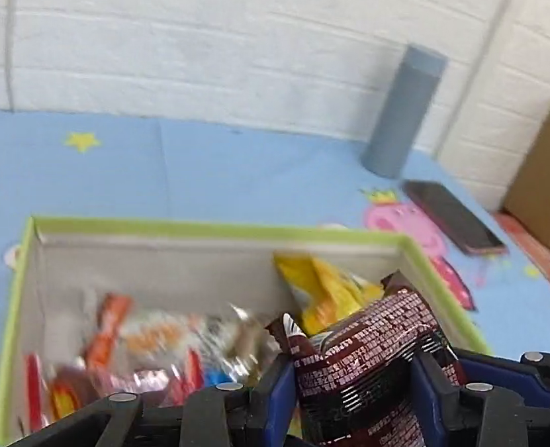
How far away from the viewer does pixel (23, 89) sit?
1) 891 mm
2) 560 mm
2
What depth would a depth sensor at the camera report for pixel (281, 40)?
1) 621 mm
2) 164 mm
3) 319 mm
1
How much is the distance from pixel (6, 117) to pixel (281, 40)?
1) 81 mm
2) 174 mm
3) 370 mm
4) 788 mm
3
Pixel (210, 165) to pixel (139, 304), how far?
1) 110 mm
2) 168 mm
3) 259 mm
4) 71 mm
3
Which object lies further away from the lens, pixel (139, 304) or pixel (210, 165)?
1) pixel (139, 304)
2) pixel (210, 165)
2
